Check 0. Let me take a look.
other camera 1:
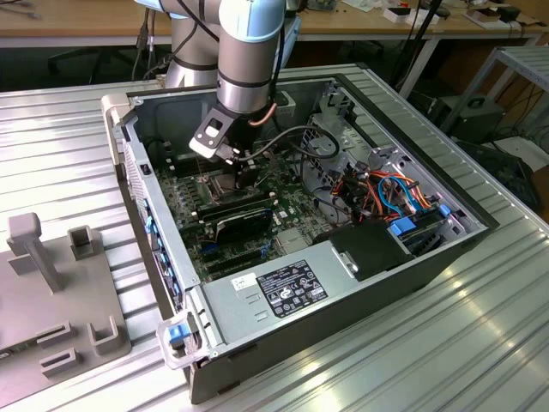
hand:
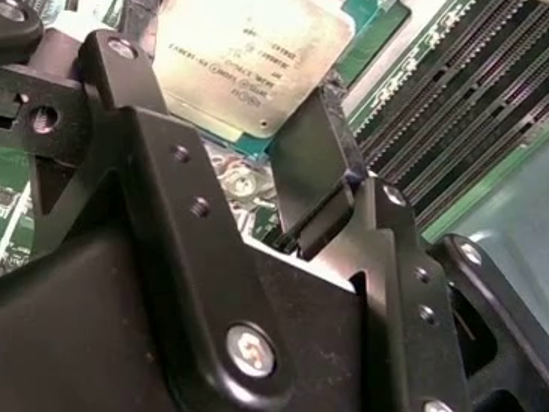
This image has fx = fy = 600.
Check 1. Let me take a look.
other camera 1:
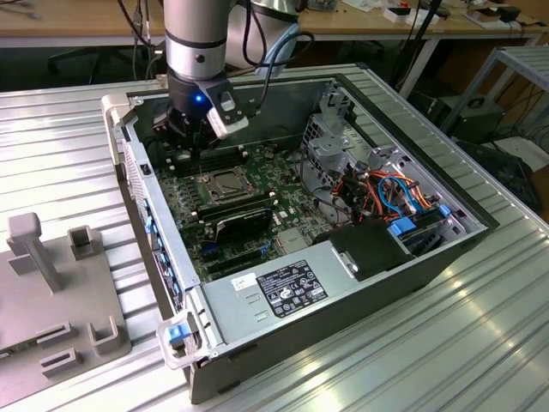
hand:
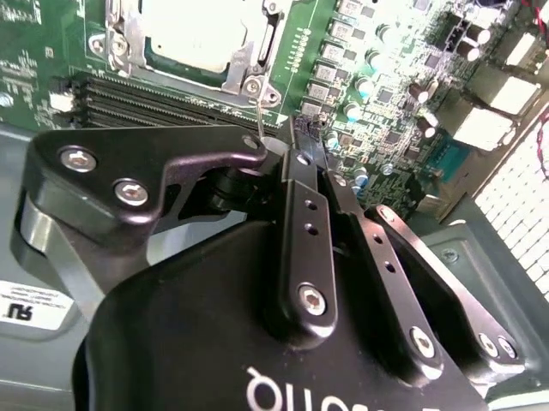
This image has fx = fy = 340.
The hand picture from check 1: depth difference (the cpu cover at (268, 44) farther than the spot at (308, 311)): 10.1 centimeters
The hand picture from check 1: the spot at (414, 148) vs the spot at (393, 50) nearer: the spot at (393, 50)
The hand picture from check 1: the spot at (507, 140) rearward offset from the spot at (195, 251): 9.1 centimeters
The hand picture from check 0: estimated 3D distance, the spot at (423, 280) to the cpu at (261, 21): 6.6 centimeters
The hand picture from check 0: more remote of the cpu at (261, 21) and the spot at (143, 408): the cpu at (261, 21)
